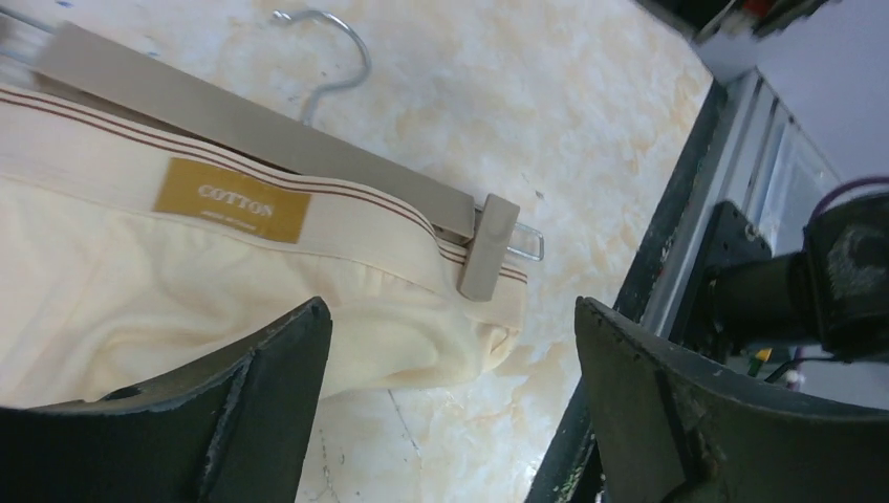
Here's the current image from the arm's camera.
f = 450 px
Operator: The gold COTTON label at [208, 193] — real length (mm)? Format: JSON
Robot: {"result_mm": 53}
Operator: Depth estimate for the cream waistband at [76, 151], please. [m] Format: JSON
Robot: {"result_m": 0.171}
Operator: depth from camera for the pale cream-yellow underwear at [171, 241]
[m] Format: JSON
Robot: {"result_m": 0.171}
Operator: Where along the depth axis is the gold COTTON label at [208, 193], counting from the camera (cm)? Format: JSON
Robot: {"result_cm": 17.3}
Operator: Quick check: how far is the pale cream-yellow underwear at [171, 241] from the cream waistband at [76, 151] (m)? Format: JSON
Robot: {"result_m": 0.051}
